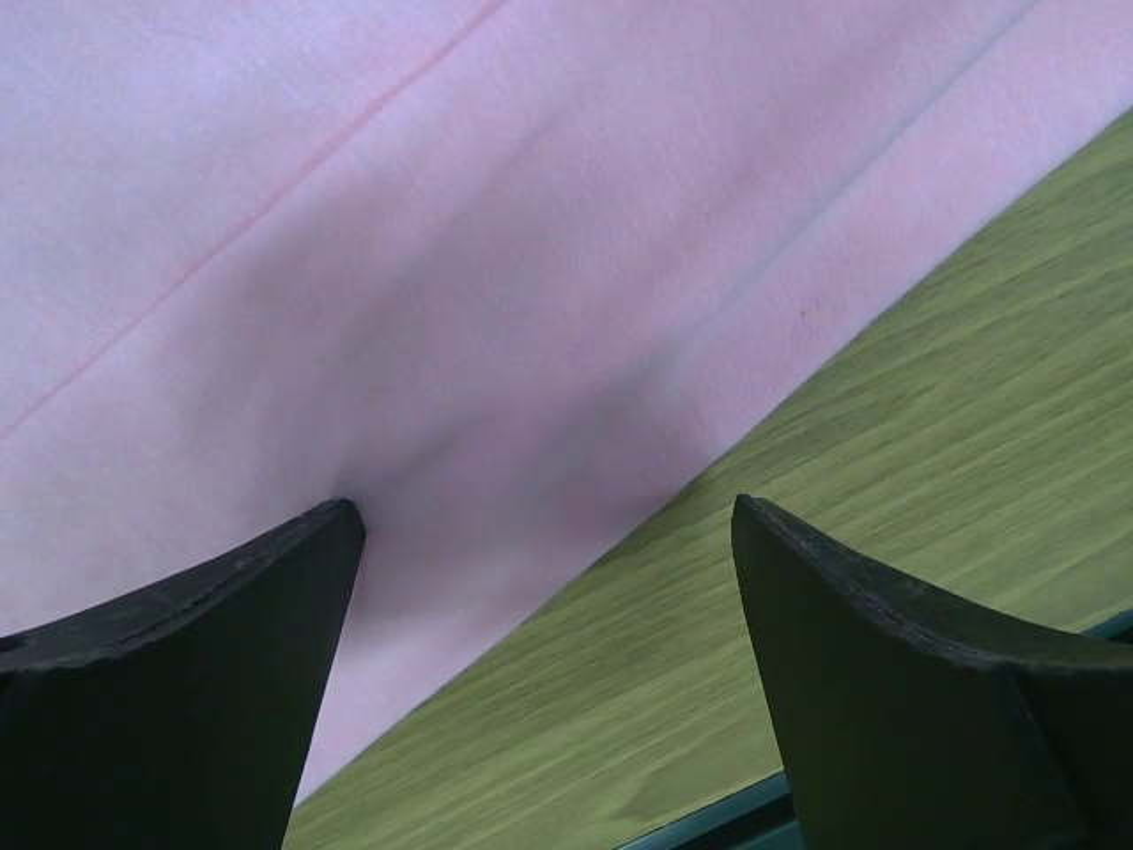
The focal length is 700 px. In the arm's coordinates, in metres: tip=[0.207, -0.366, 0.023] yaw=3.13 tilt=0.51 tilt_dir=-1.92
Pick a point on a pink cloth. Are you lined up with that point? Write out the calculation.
Pink cloth: pixel (466, 266)
Where the gripper would land: (539, 492)
Offset right in the image ≈ -0.013 m
Offset up in the image ≈ 0.052 m
Image right, in the arm's axes = (cos(yaw), sin(yaw)) = (cos(3.13), sin(3.13)) = (-1.000, 0.012)
Image up, in the arm's axes = (-sin(yaw), cos(yaw)) = (-0.012, -1.000)
Move = offset right × image right + offset up × image up = -0.013 × (-1.000, 0.012) + 0.052 × (-0.012, -1.000) = (0.012, -0.052) m
New position = tip + move = (0.207, -0.366) + (0.012, -0.052) = (0.219, -0.418) m
Length of the move = √(0.012² + (-0.052)²) = 0.053 m
Lined up (within 0.02 m)? 0.053 ≥ 0.02, so no
